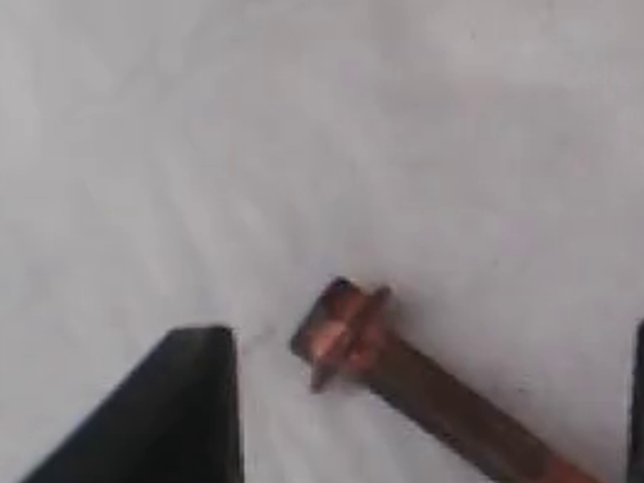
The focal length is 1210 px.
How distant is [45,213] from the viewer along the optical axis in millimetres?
205

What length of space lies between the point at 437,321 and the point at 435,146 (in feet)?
0.097

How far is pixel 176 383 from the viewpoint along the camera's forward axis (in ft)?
0.347

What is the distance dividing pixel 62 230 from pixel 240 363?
0.119 feet

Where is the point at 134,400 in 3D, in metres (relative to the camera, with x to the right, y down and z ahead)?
(-0.015, 0.013, 0.103)

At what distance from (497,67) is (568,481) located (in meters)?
0.069

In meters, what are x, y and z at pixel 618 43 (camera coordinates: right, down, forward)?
(0.052, -0.035, 0.209)

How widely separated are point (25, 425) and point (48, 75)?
5.7 centimetres

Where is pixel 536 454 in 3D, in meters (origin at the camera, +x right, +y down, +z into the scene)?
(0.033, 0.033, 0.192)

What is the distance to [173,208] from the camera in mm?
205

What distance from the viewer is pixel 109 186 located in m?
0.205

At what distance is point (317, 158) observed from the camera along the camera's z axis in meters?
0.206

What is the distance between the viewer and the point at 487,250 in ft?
0.668

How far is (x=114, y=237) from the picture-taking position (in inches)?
8.04

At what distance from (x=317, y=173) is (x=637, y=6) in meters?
0.065

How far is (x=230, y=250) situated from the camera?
0.668 feet

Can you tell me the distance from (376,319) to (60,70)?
0.224 feet

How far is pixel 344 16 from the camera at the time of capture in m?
0.210
